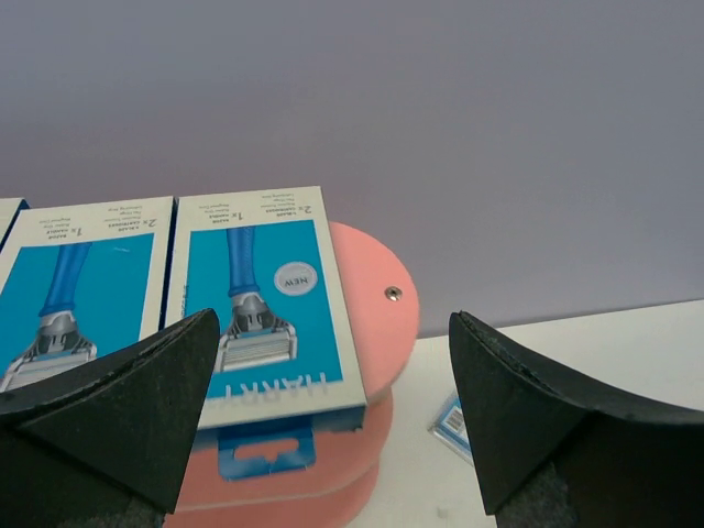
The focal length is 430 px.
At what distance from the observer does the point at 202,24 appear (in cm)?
31.4

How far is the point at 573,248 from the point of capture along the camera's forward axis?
615mm

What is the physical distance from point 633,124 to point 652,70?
0.06 meters

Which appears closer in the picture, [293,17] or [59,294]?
[59,294]

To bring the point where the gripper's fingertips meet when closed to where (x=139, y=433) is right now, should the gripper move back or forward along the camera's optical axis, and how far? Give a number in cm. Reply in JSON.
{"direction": "back", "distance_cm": 5.4}

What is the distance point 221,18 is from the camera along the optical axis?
312mm

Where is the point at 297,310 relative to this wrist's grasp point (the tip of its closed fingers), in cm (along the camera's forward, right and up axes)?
(11.6, -2.7, -0.8)

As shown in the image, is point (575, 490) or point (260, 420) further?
point (260, 420)

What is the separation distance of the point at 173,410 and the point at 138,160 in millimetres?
344

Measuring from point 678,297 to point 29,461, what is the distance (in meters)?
0.98

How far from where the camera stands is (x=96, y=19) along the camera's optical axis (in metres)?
0.30

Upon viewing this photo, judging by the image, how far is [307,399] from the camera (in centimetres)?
22.9

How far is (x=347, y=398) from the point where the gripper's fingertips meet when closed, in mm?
96

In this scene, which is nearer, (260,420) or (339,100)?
(260,420)

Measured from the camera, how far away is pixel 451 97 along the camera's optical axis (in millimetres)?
396

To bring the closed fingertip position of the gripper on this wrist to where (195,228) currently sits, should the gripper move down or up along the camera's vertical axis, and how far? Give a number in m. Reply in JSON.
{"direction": "up", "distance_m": 0.046}

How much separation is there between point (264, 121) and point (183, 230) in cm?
13.6

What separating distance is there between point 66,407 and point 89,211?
11.38 inches

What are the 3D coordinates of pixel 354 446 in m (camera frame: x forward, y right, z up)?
(0.412, 0.005, -0.169)

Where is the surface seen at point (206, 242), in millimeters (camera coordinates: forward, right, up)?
(301, -100, 18)

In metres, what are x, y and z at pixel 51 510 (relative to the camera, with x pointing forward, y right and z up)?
(0.071, -0.049, -0.040)

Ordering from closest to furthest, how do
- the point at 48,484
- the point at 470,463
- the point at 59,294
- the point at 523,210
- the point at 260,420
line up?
1. the point at 48,484
2. the point at 260,420
3. the point at 59,294
4. the point at 523,210
5. the point at 470,463

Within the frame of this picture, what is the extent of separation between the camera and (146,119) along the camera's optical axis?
1.193 ft

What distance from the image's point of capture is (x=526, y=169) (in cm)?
48.2

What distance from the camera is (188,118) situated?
369 mm

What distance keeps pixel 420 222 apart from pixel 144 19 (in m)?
0.34

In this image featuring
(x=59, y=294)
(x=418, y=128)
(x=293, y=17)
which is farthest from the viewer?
(x=418, y=128)
